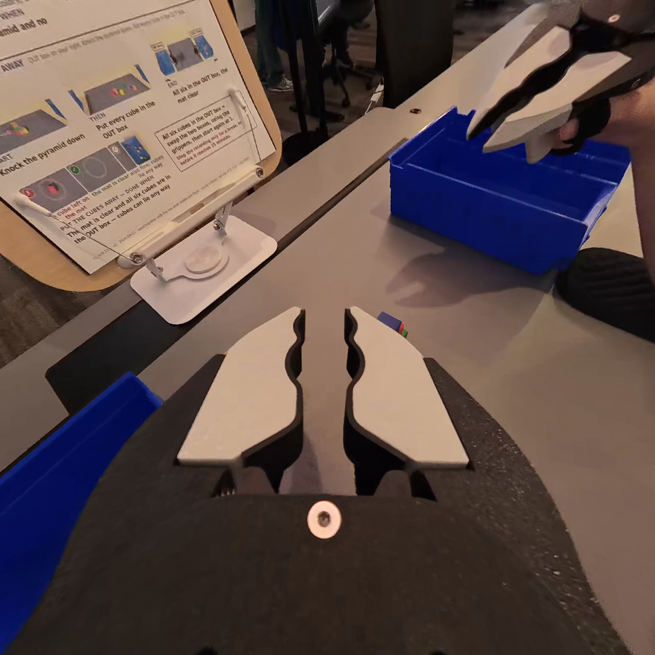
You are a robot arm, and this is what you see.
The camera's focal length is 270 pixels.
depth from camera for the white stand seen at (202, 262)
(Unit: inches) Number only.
18.5
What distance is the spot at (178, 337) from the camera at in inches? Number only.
16.0
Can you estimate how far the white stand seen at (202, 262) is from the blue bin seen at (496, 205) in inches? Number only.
17.9
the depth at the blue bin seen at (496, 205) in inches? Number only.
14.6
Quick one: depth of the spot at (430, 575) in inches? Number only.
1.7
